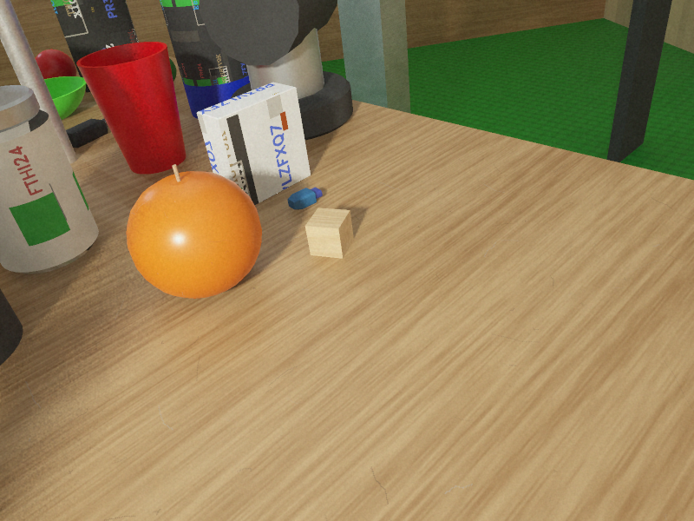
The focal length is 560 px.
Could you tell me how far apart the cup at (138, 103) and the block at (330, 233) really are? Use mm. Answer: 244
Camera-wise, the box at (258, 140) or the charger at (87, 132), which is closer? Answer: box
Give me the depth of the cup at (138, 103). Use mm. Answer: 497
